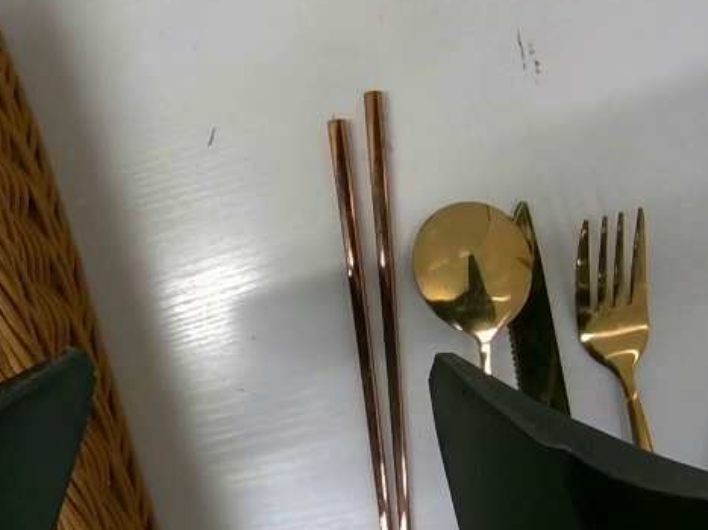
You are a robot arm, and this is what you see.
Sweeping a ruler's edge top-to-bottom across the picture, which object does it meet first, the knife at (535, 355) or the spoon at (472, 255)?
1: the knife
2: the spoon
2
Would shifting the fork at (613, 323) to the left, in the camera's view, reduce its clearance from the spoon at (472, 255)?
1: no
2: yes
2
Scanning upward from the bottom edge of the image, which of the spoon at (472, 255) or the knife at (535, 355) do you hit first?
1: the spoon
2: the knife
2
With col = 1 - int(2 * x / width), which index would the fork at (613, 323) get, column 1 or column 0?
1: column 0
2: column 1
1
